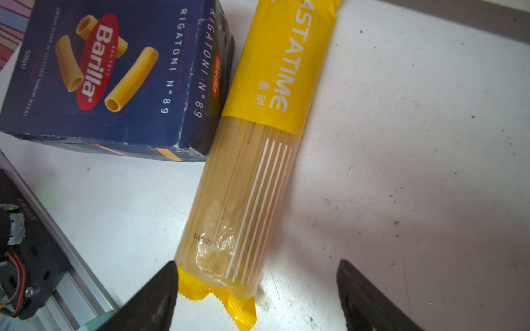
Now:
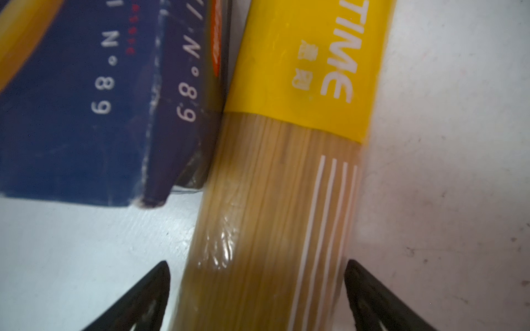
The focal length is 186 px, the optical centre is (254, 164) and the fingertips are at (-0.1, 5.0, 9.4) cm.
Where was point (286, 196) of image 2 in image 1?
[249, 159]
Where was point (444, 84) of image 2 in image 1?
[355, 102]
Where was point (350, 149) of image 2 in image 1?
[287, 137]
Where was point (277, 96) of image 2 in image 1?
[247, 108]
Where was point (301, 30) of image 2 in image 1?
[261, 74]
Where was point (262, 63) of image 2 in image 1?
[240, 91]
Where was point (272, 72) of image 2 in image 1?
[245, 95]
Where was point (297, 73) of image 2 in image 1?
[257, 96]
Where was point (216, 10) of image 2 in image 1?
[216, 68]
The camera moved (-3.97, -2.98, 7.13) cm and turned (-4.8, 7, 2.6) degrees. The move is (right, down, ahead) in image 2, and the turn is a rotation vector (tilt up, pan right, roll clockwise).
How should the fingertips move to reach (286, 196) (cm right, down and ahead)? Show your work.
Same point in image 1: (249, 159)
Lens distortion: small
Without the rotation = (249, 159) rotated by (4.8, -7, -2.6) degrees = (225, 144)
Parallax in x = 225 - 286 = -61 px
Pixels from centre = 225 - 254 = -29 px
Depth = (focal length * move right - pixels from centre * move ahead) / parallax = (186 * (-3.97) - (-29) * 7.13) / (-61) = (-738.42 - (-206.77)) / (-61) = -531.65 / (-61) = 8.7 cm
Right of the camera = (x - centre x) * depth / focal length = (286 - 254) * 8.7 / 186 = 1.5 cm
Down from the camera = (y - centre y) * depth / focal length = (196 - 164) * 8.7 / 186 = 1.5 cm
Offset = (right, down, depth) - fingertips = (1.5, 1.5, 8.7) - (-0.1, 5.0, 9.4) = (1.6, -3.5, -0.7) cm
If I closed now, would that point be between the fingertips? no
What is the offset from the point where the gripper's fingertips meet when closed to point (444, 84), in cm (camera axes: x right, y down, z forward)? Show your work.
Same point in image 1: (355, 102)
Lens distortion: small
Without the rotation = (355, 102) rotated by (4.8, -7, -2.6) degrees = (327, 84)
Parallax in x = 327 - 444 = -117 px
Pixels from centre = 327 - 254 = 73 px
Depth = (focal length * move right - pixels from centre * move ahead) / parallax = (186 * (-3.97) - 73 * 7.13) / (-117) = (-738.42 - 520.49) / (-117) = -1258.91 / (-117) = 10.8 cm
Right of the camera: about 11.1 cm
Down from the camera: about -4.4 cm
Offset = (right, down, depth) - fingertips = (11.1, -4.4, 10.8) - (-0.1, 5.0, 9.4) = (11.2, -9.4, 1.4) cm
If I closed now, would that point be between the fingertips? no
